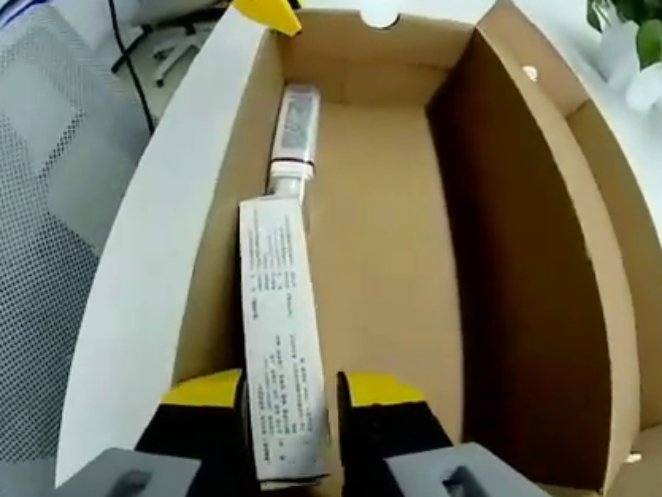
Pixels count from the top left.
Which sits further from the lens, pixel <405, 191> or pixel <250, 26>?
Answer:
Pixel <250, 26>
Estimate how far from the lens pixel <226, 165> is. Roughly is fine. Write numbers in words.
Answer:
One hundred twenty-eight millimetres
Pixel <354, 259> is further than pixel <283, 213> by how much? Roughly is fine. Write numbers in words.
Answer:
Fifty-eight millimetres
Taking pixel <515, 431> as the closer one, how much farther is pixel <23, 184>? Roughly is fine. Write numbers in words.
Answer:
Twenty-nine millimetres
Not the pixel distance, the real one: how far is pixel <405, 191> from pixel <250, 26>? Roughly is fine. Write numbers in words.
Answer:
Three hundred six millimetres
